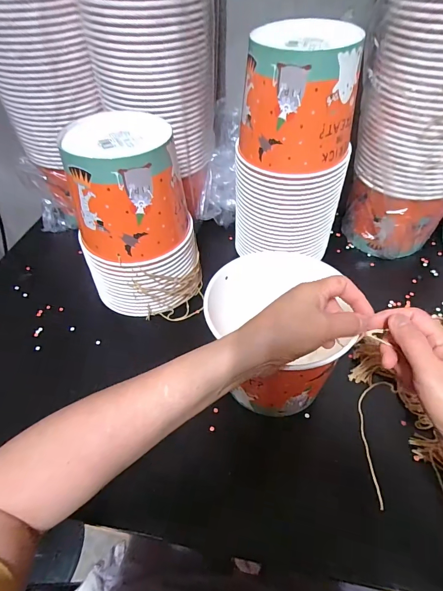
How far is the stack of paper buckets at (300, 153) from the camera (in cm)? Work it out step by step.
Edges: (309, 17), (281, 251)
True span ~ 34.2 cm
Apparent span = sqrt((309 - 281)**2 + (251 - 17)**2) = 236 px
Focal length ~ 330 px
Depth = focal length * true span / apparent span = 330 * 34.2 / 236 = 47.8 cm
